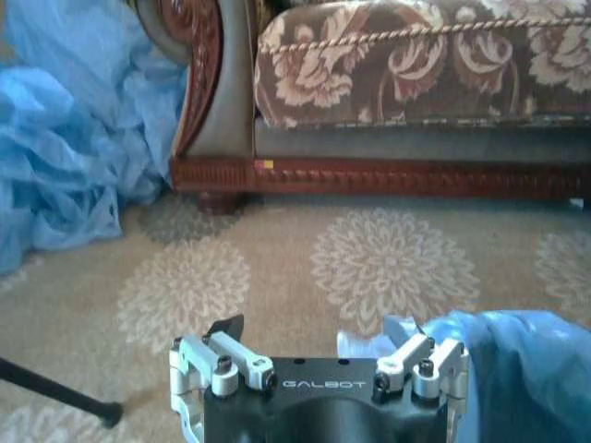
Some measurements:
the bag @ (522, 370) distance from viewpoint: 0.318 m.
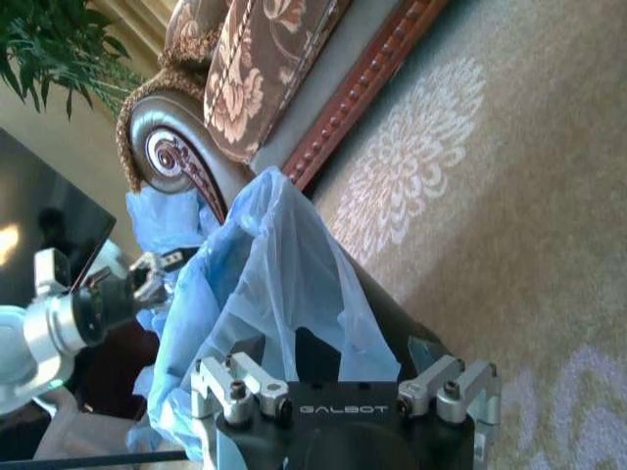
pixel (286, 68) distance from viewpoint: 0.779 m.
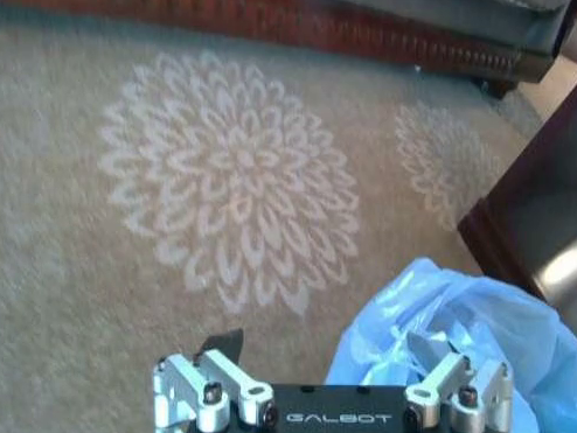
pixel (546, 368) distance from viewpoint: 0.291 m.
